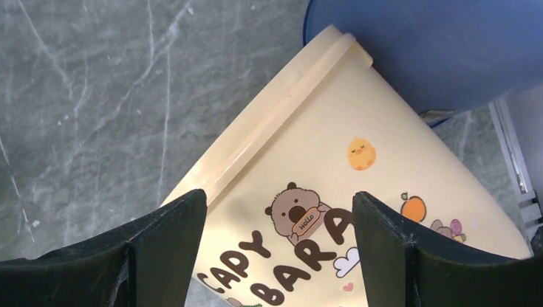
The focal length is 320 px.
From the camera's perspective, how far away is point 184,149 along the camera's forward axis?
1.313 feet

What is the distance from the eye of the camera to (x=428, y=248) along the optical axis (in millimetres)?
76

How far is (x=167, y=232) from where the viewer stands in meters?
0.11

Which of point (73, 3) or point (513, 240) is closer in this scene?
point (513, 240)

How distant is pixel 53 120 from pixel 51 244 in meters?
0.15

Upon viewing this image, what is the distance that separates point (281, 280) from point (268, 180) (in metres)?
0.06

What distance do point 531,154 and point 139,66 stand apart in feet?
1.77

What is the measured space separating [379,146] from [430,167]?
41mm

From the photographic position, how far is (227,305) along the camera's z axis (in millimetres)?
397

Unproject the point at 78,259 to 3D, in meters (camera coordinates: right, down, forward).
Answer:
(-0.041, 0.023, 0.071)

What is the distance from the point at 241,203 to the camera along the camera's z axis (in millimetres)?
180

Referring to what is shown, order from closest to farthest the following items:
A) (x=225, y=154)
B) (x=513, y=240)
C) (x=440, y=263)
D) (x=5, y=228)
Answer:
1. (x=440, y=263)
2. (x=225, y=154)
3. (x=513, y=240)
4. (x=5, y=228)

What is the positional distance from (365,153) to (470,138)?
0.30 meters

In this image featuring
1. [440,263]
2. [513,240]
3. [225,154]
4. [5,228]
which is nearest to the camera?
[440,263]

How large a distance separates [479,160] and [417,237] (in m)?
0.40

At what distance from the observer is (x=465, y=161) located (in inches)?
16.14

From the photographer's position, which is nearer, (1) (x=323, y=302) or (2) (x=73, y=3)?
(1) (x=323, y=302)

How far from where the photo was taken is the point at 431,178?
0.661ft

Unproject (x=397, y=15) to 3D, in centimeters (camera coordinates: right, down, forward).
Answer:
(8.5, -9.3, 21.1)

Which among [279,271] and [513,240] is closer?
[279,271]

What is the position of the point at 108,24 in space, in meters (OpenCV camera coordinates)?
(-0.197, -0.157, 0.402)

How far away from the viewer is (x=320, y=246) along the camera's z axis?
184 millimetres

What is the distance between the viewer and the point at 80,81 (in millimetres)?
399
